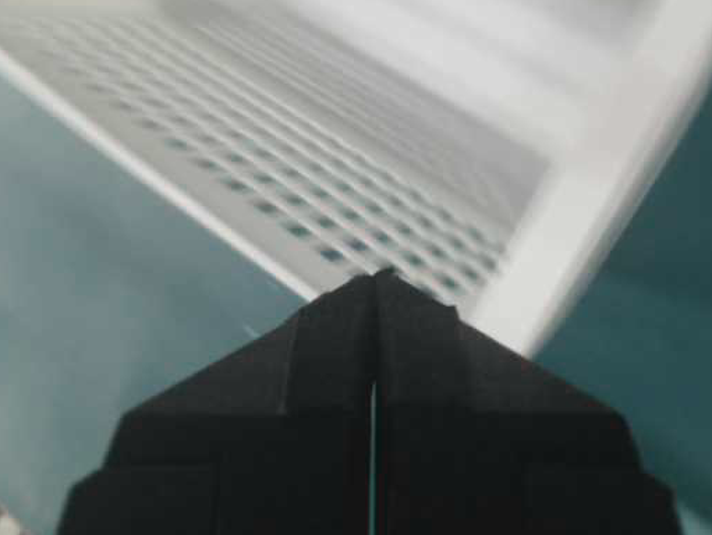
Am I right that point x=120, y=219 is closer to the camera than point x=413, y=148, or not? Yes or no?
no
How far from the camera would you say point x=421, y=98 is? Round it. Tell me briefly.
Roughly 0.38 m.
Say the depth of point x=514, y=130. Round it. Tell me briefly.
0.36 m.
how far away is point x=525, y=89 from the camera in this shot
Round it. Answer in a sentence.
I'd estimate 0.36 m.
